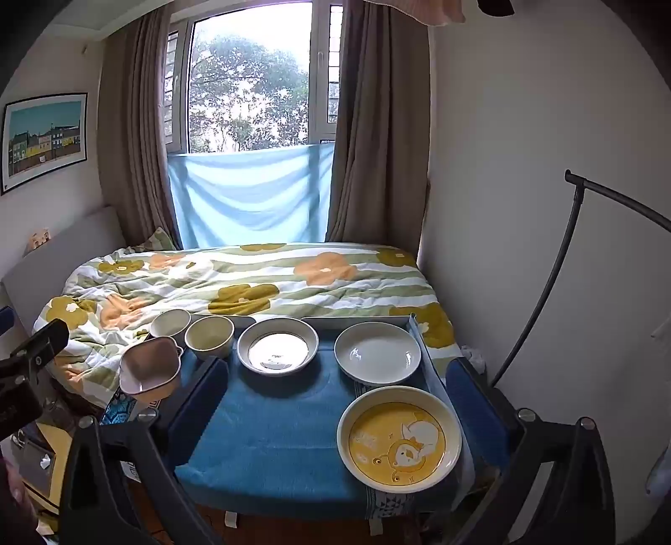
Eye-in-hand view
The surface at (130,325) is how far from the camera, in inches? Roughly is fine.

About 32in.

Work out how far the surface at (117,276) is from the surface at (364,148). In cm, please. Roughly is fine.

About 152cm.

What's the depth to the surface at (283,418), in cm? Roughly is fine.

About 40cm.

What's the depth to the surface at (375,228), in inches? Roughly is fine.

About 61in.

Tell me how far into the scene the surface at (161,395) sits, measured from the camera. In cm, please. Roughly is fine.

About 37cm.

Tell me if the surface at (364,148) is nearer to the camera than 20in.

Nope.

